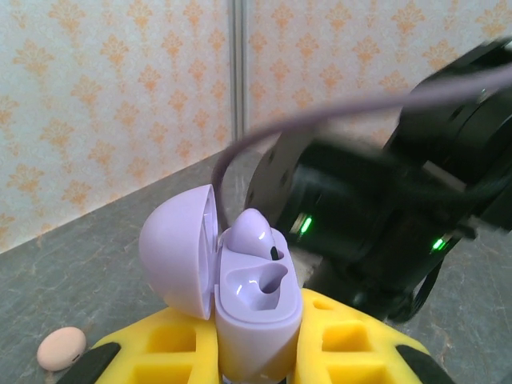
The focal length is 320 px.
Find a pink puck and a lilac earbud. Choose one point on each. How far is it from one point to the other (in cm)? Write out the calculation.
Pink puck: pixel (62, 348), depth ≈ 35.7 cm
Lilac earbud: pixel (254, 232), depth ≈ 8.8 cm
Offset across the image ≈ 27.5 cm
Depth offset = 35.7 - 8.8 = 26.9 cm
Distance = sqrt(offset across the image^2 + depth offset^2) = sqrt(27.5^2 + 26.9^2) = 38.5 cm
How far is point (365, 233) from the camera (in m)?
0.16
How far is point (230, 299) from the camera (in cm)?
6.9
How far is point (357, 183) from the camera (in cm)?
15.7
